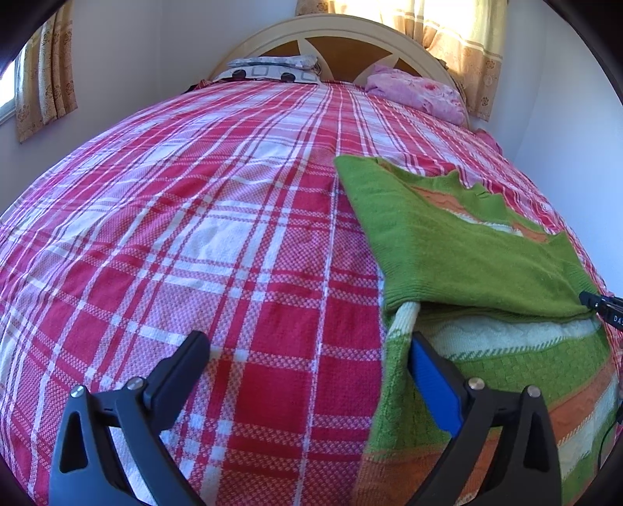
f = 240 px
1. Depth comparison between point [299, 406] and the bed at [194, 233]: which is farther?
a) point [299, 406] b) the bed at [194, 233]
b) the bed at [194, 233]
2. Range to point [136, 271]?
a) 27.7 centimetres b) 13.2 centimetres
b) 13.2 centimetres
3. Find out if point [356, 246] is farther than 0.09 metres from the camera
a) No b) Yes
b) Yes
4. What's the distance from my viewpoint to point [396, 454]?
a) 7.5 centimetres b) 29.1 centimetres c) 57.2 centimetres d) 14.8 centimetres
a) 7.5 centimetres
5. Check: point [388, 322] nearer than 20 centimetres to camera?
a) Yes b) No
a) Yes
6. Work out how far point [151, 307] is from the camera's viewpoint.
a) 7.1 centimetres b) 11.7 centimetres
b) 11.7 centimetres
